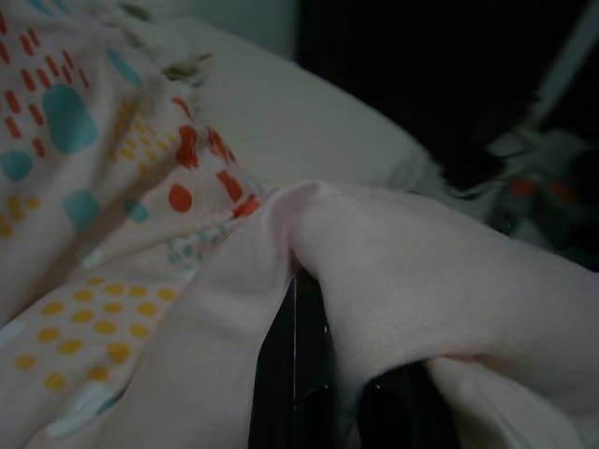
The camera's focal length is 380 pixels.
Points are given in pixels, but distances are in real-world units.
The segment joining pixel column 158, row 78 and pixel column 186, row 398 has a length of 19.5 centimeters.
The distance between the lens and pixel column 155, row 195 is 18.8 centimeters.
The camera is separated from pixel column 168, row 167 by 20.0 centimeters.
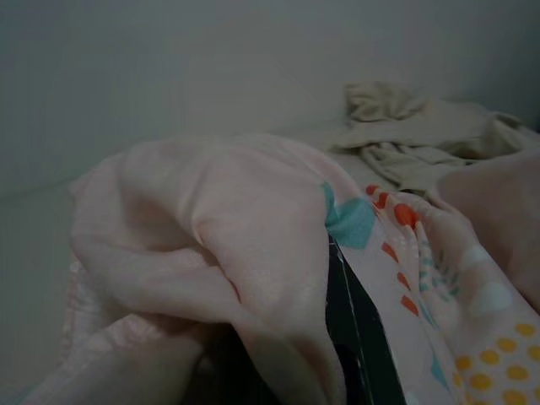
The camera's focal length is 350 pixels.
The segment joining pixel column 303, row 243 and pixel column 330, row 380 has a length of 2.6 centimeters.
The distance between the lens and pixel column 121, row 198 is 10.8 centimeters.
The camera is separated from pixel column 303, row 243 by 7.1 centimeters.
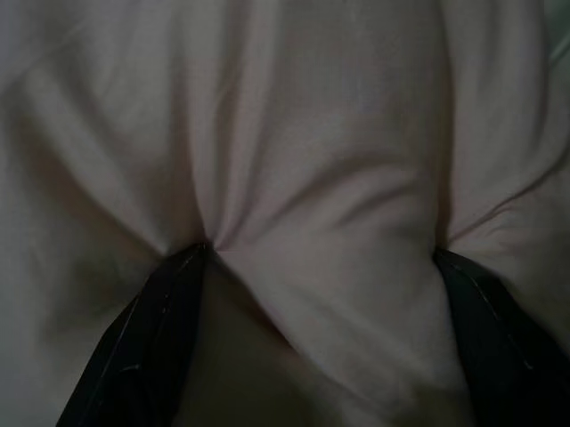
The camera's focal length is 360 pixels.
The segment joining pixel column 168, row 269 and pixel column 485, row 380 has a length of 7.6 centimeters.
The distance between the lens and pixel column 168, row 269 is 8.8 centimeters.
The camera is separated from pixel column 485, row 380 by 7.8 centimeters.
